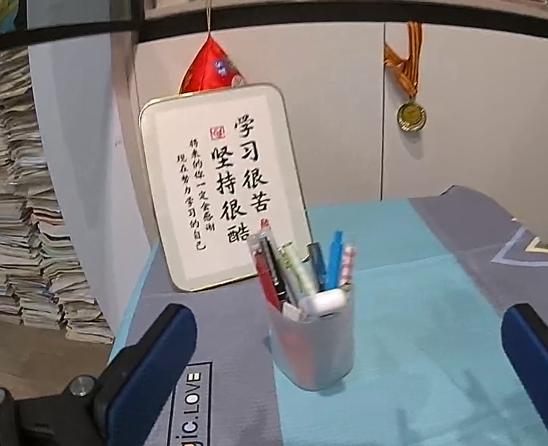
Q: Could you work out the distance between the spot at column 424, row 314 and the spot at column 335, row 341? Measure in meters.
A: 0.145
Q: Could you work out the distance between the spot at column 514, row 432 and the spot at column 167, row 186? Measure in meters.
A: 0.449
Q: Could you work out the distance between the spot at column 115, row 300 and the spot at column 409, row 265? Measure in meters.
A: 0.781
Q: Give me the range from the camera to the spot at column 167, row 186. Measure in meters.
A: 0.439
